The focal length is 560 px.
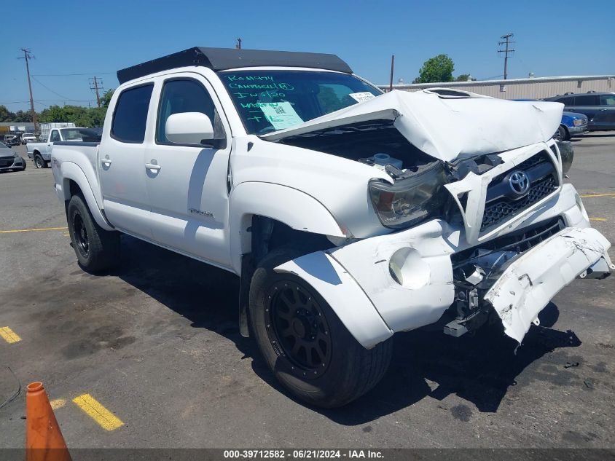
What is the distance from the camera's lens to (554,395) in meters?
3.31

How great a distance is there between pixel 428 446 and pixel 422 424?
0.63ft

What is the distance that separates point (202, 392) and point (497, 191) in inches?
86.6

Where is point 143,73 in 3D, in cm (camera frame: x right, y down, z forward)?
(-152, -145, 519)

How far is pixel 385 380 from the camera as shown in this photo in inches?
142

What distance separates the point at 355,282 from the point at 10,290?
4.71 meters

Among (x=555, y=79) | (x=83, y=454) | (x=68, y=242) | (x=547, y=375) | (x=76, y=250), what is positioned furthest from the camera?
(x=555, y=79)

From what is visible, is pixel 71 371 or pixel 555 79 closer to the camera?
pixel 71 371

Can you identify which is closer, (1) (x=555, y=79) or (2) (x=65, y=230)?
(2) (x=65, y=230)

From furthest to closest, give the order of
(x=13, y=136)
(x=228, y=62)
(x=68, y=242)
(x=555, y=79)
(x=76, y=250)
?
1. (x=13, y=136)
2. (x=555, y=79)
3. (x=68, y=242)
4. (x=76, y=250)
5. (x=228, y=62)

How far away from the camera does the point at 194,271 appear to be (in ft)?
21.1

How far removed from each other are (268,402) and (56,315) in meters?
2.74

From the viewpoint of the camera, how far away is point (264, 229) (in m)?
3.71

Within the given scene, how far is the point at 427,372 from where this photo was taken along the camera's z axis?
3.68 m

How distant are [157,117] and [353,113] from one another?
7.21 feet

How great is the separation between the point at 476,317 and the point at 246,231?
5.09 feet

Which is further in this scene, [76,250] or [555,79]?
[555,79]

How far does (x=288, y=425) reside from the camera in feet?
10.3

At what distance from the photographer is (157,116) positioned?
15.5 feet

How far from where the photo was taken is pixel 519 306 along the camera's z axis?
116 inches

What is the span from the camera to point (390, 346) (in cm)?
314

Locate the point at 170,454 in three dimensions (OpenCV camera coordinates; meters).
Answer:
(-0.73, 1.19, 2.96)

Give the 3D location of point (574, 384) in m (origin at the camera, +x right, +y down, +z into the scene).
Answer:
(1.63, 0.94, 3.42)
